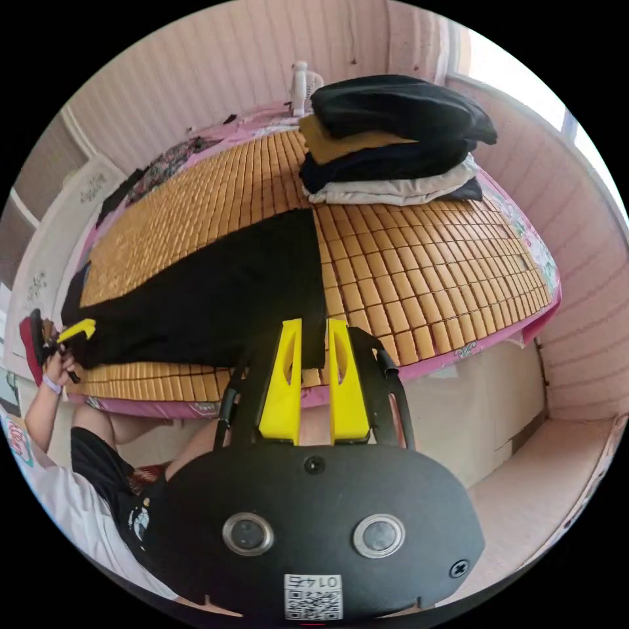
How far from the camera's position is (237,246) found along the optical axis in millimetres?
271

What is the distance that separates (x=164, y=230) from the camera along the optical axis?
357 millimetres

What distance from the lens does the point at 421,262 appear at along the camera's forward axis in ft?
0.75

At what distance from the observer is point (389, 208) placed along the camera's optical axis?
0.27m

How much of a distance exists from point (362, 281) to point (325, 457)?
217 mm

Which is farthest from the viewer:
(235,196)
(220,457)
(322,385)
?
(235,196)

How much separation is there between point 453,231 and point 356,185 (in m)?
0.18

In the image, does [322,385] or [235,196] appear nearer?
[322,385]

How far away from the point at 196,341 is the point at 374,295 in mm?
249

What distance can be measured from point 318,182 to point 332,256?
0.405 feet

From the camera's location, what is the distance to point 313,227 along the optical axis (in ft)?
0.87

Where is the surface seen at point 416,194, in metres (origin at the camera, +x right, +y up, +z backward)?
(0.172, 0.214, -0.241)

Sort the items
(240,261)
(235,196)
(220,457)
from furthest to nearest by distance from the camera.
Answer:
(235,196), (240,261), (220,457)

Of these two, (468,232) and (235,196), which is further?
(235,196)

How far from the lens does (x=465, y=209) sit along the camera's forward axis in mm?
256

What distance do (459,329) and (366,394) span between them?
0.21 metres

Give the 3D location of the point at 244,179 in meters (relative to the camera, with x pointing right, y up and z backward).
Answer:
(-0.175, 0.350, -0.360)

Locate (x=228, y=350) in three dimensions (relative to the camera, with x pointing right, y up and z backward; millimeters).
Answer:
(-109, -37, -217)

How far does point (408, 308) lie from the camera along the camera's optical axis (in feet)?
0.70

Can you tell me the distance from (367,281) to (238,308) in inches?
6.85

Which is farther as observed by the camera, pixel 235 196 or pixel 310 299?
pixel 235 196

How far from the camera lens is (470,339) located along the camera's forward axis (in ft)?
0.62

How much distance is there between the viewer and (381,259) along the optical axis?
0.24 meters
